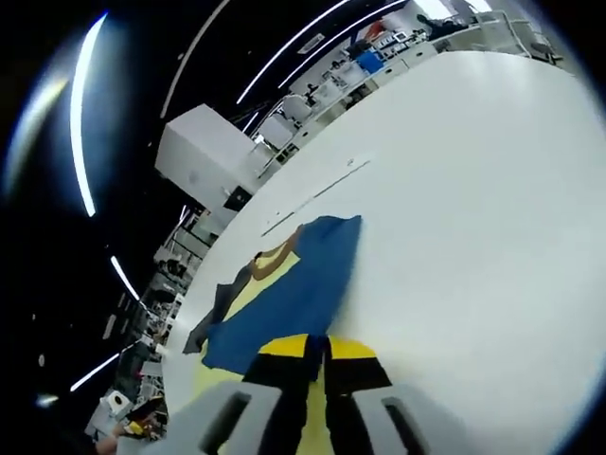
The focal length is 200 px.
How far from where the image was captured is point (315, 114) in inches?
79.74

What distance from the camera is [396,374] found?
0.086 m

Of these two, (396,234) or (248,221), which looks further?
(248,221)

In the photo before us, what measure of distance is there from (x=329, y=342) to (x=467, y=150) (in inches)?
7.78

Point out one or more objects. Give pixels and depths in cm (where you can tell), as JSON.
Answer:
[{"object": "table", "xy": [492, 209]}, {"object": "yellow template", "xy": [270, 282], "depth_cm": 26.2}, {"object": "brown collar band", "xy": [276, 258]}]

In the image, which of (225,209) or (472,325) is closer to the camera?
(472,325)

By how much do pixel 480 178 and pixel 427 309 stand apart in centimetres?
10.9

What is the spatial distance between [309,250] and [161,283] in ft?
20.940

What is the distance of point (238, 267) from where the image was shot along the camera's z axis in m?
0.467

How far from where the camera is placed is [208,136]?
2.432 m

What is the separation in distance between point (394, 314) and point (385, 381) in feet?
0.191

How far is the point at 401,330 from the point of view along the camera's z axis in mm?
103

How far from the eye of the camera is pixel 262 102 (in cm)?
515.7

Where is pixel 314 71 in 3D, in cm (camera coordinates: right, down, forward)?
(2.9, -525.4, 452.1)

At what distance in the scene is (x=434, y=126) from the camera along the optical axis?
191mm

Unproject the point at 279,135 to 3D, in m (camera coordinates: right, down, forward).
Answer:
(-0.408, -1.271, 2.127)

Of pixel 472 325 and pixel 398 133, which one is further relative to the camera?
pixel 398 133

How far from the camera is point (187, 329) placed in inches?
23.67
